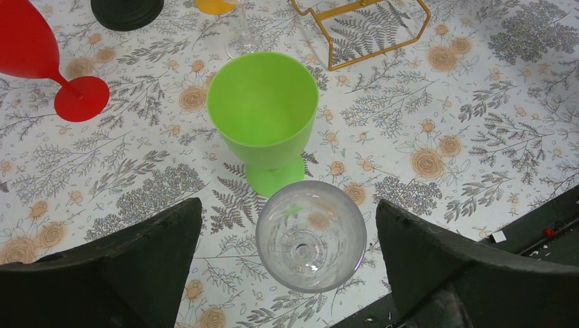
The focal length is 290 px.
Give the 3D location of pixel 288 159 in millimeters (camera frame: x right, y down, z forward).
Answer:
(-2, -6, 247)

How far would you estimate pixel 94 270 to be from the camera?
69 millimetres

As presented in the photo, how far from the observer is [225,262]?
336 millimetres

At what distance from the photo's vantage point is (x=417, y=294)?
9.9 centimetres

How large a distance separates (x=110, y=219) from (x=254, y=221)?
6.91 inches

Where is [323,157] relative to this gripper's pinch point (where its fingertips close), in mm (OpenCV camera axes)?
(44, -31, 230)

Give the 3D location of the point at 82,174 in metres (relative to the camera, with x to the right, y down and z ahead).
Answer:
(-0.267, 0.010, 0.373)

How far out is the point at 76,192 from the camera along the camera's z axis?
1.197ft

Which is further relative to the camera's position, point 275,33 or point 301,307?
point 275,33

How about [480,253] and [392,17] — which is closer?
[480,253]

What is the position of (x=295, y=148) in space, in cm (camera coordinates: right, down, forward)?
(0.3, -1.5, 23.2)

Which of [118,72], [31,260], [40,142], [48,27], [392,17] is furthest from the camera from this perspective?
[392,17]

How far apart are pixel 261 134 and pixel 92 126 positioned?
0.256 meters

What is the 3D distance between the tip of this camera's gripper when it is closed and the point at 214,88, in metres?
0.125

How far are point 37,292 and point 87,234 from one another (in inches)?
14.08

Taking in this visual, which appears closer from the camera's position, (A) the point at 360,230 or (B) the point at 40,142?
(A) the point at 360,230

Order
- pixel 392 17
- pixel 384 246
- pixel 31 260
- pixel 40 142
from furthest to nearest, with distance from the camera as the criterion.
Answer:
pixel 392 17
pixel 40 142
pixel 31 260
pixel 384 246

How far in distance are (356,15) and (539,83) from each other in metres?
0.283

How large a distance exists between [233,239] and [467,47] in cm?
43.6

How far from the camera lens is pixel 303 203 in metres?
0.147

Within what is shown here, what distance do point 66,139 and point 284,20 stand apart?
13.99 inches

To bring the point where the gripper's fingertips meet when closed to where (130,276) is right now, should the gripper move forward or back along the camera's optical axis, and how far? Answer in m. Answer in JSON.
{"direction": "back", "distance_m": 0.066}

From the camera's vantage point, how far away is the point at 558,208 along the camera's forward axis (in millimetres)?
361

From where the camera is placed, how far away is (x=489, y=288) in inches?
2.49

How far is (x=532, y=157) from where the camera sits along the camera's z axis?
0.377 meters

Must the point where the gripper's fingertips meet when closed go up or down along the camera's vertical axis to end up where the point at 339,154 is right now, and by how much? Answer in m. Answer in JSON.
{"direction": "up", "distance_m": 0.035}

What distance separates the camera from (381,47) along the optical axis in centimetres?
43.9
